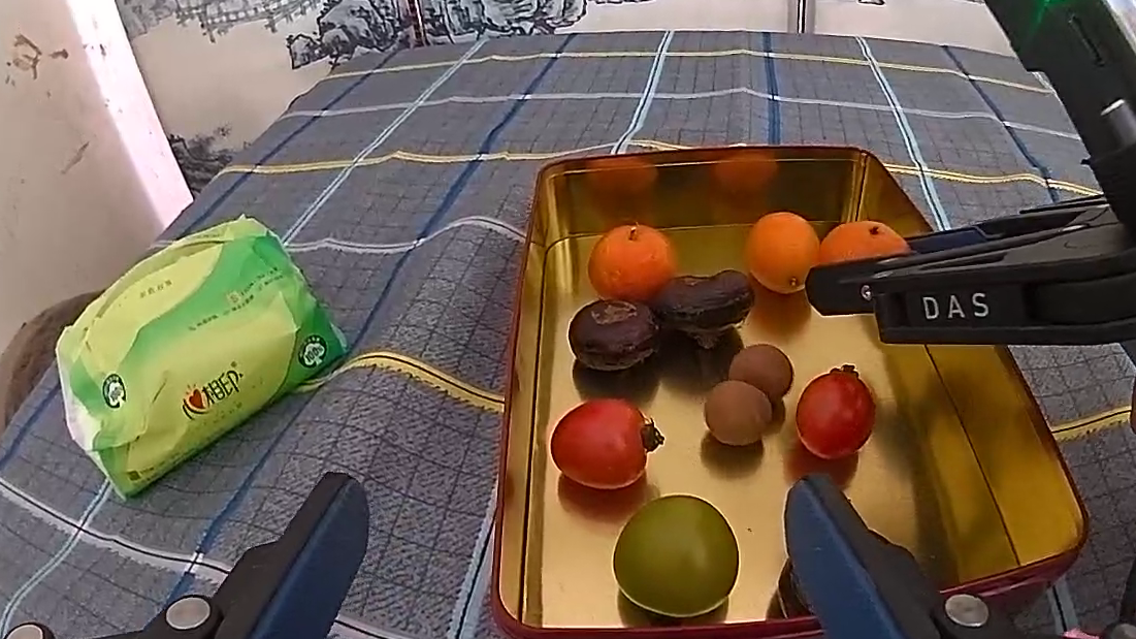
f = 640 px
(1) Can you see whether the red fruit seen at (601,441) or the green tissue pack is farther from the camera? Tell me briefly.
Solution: The green tissue pack sits farther back.
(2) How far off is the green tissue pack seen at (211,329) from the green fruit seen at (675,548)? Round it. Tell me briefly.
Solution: About 21 cm.
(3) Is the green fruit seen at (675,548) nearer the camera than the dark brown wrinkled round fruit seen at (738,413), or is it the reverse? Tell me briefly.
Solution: The green fruit, by the look of it.
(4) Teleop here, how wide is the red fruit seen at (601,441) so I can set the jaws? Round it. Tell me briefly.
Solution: Approximately 3 cm.
